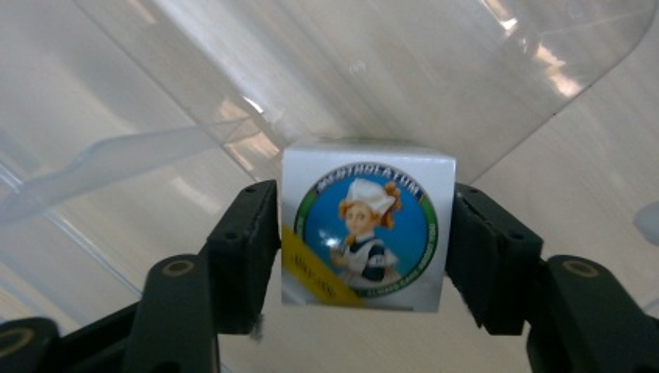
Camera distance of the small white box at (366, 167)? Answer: Around 7.3 centimetres.
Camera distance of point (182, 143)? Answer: Around 15.6 centimetres.
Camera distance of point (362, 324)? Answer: Around 17.5 centimetres.
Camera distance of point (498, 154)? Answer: Around 15.1 centimetres.
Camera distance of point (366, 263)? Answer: Around 7.7 centimetres.
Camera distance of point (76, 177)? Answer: Around 16.3 centimetres.
